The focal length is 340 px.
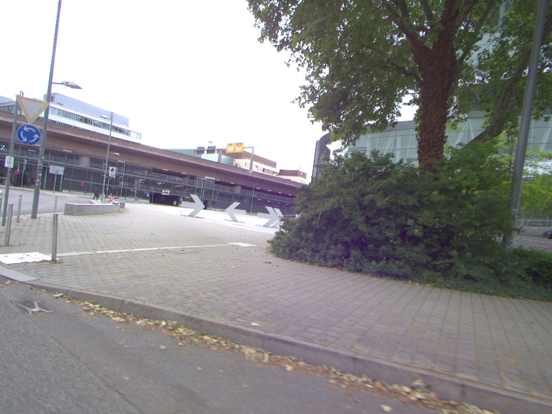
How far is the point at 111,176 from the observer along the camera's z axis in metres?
37.4

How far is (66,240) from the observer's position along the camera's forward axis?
29.9ft

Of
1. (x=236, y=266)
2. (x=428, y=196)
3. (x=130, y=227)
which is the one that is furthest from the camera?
(x=130, y=227)

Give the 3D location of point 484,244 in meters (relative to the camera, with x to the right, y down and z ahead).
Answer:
(5.74, 0.98, 9.33)

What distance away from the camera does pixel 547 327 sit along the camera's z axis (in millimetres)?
5420

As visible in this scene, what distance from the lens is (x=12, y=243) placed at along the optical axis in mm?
7717

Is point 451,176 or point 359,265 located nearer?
point 359,265

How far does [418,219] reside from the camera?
11.0 m

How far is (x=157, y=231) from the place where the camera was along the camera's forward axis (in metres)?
13.7

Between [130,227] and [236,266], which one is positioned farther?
[130,227]

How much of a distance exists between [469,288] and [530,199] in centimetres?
2750

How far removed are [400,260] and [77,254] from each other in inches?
319

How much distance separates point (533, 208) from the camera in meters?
30.1

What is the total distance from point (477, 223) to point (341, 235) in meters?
3.57

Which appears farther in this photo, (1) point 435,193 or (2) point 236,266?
(1) point 435,193

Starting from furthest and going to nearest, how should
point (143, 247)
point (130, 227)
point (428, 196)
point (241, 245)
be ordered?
point (130, 227) > point (241, 245) > point (428, 196) > point (143, 247)

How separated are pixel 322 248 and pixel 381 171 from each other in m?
3.43

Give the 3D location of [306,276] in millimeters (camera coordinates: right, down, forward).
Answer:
(663, 1457, 7305)

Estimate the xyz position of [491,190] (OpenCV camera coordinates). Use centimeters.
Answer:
(609, -44, 962)

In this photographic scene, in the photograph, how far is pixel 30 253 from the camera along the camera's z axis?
22.7 feet

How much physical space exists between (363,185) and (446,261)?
11.7ft

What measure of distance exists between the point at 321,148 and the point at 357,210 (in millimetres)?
14139

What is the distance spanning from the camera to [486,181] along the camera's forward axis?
1040 centimetres
